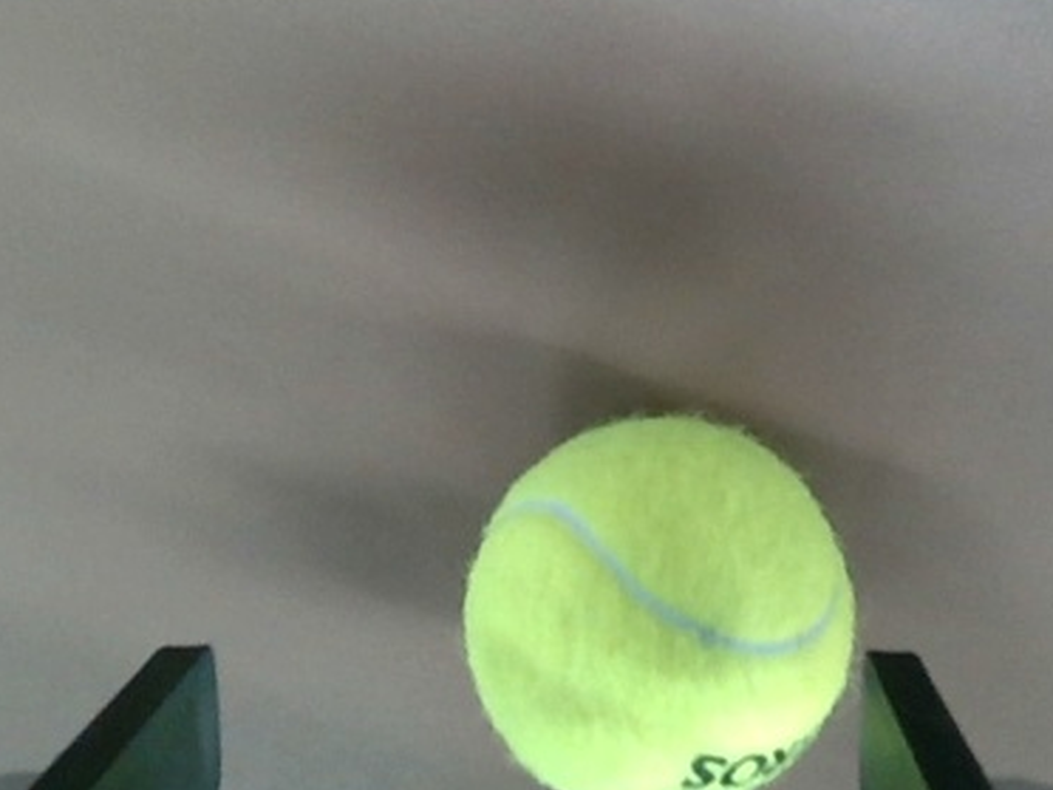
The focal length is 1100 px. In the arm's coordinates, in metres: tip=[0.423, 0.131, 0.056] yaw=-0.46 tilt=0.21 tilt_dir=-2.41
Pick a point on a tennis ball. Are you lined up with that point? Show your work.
Tennis ball: at (658, 615)
Where the gripper would land: (555, 658)
Offset right in the image ≈ 0.016 m
Offset up in the image ≈ 0.007 m
Image right, in the arm's axes = (cos(yaw), sin(yaw)) = (cos(-0.46), sin(-0.46)) = (0.896, -0.444)
Image up, in the arm's axes = (-sin(yaw), cos(yaw)) = (0.444, 0.896)
Move = offset right · image right + offset up · image up = 0.016 · (0.896, -0.444) + 0.007 · (0.444, 0.896) = (0.017, -0.001) m
New position = tip + move = (0.423, 0.131) + (0.017, -0.001) = (0.440, 0.130) m
Distance to move = √(0.017² + (-0.001)²) = 0.017 m
Lined up (within 0.02 m)? 0.017 < 0.02, so yes
